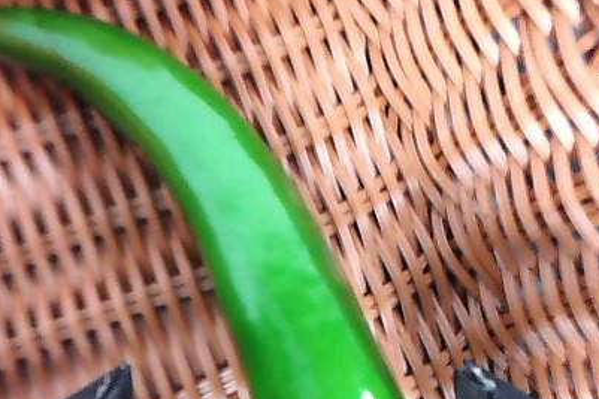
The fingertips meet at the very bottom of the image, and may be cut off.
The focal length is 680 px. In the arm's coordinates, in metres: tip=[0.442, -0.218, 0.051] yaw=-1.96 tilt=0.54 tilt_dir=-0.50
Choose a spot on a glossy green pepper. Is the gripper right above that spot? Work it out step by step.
Glossy green pepper: pixel (269, 293)
Spot straight below the gripper: (296, 386)
Offset right in the picture ≈ -0.006 m
Offset up in the picture ≈ 0.017 m
Picture right, in the arm's axes = (cos(yaw), sin(yaw)) = (cos(-1.96), sin(-1.96)) = (-0.379, -0.925)
Picture up, in the arm's axes = (-sin(yaw), cos(yaw)) = (0.925, -0.379)
Move = offset right * picture right + offset up * picture up = -0.006 * (-0.379, -0.925) + 0.017 * (0.925, -0.379) = (0.018, -0.001) m
Goal = tip + move = (0.442, -0.218) + (0.018, -0.001) = (0.460, -0.219) m
Distance to move = sqrt(0.018^2 + (-0.001)^2) = 0.018 m
Lined up (within 0.02 m)? 0.018 < 0.02, so yes
